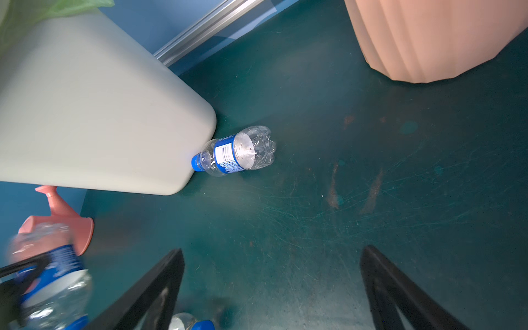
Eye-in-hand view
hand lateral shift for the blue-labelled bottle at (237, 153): Left by 3.9 cm.
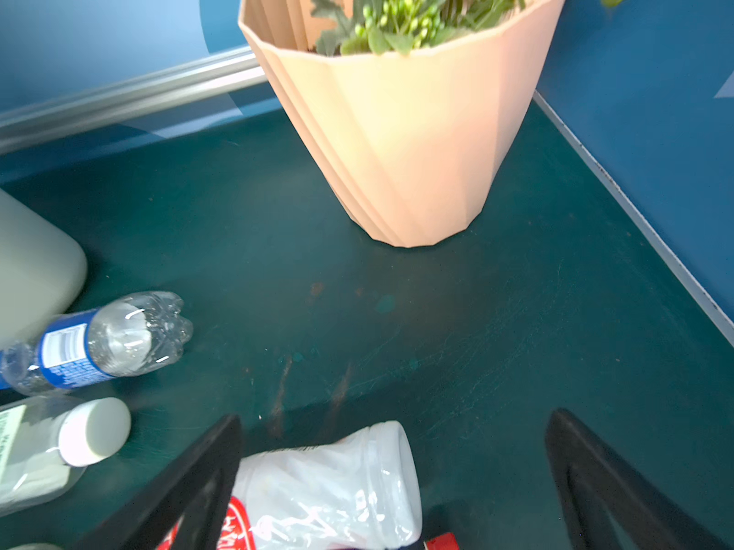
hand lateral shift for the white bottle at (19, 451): Left by 24.9 cm.
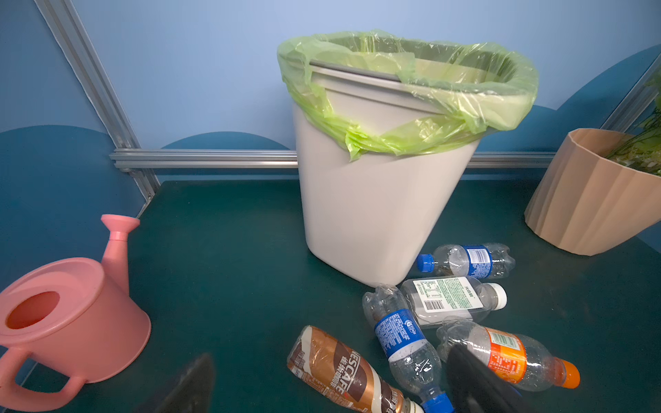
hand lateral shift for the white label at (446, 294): Right by 19.0 cm.
